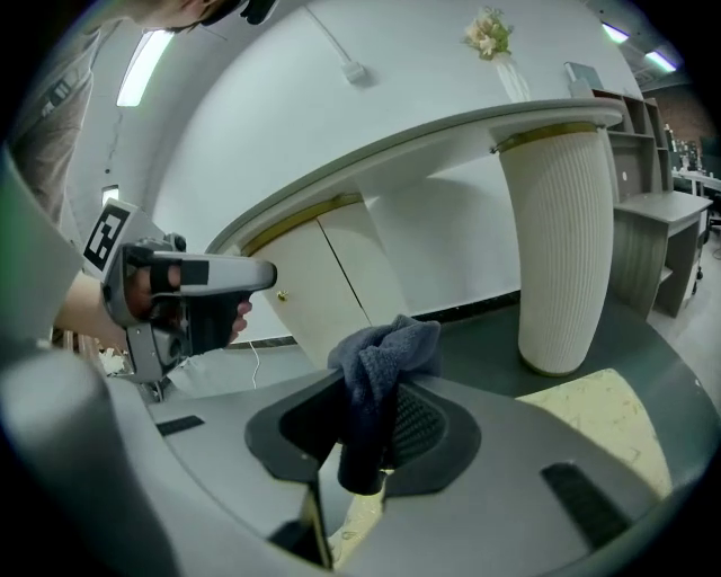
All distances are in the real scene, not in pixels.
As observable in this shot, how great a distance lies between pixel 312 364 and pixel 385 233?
93.6 centimetres

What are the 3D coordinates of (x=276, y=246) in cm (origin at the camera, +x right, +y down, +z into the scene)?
(-17.7, -8.4, 31.9)

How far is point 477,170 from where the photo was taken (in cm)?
55.1

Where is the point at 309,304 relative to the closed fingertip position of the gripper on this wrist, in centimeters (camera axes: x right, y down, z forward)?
(-11.4, -1.4, 26.0)

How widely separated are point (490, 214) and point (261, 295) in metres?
1.51

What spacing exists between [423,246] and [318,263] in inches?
22.70

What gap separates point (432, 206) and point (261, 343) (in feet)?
5.78

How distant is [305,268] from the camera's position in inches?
13.40

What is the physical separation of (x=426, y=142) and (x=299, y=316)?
41.0cm

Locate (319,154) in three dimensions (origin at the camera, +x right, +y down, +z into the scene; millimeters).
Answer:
(-207, -617, 663)

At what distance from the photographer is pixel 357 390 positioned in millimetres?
88

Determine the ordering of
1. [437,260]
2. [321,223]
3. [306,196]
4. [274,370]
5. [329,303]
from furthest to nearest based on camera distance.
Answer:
[274,370] > [437,260] > [329,303] > [321,223] > [306,196]

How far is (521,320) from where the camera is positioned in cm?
49.8

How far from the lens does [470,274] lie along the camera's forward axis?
2.475ft

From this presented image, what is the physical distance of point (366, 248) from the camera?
408 mm

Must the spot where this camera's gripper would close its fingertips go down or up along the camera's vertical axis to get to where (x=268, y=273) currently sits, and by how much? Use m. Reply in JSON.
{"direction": "up", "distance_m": 0.065}

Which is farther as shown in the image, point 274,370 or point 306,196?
point 274,370

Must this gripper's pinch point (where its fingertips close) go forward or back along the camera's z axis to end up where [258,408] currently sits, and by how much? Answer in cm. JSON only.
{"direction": "back", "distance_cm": 5.2}

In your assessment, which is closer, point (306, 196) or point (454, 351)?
point (306, 196)

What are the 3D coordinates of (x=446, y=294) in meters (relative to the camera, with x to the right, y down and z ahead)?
(0.431, 0.038, 0.834)

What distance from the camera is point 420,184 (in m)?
0.64

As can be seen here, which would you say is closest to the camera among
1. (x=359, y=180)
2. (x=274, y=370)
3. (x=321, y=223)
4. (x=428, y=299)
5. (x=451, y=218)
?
(x=359, y=180)

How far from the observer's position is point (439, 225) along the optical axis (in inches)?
27.53

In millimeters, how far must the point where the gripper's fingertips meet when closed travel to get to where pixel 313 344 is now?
354

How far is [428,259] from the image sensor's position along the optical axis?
2.568 feet

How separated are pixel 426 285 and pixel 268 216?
77.1 centimetres

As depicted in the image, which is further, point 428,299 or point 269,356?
point 269,356
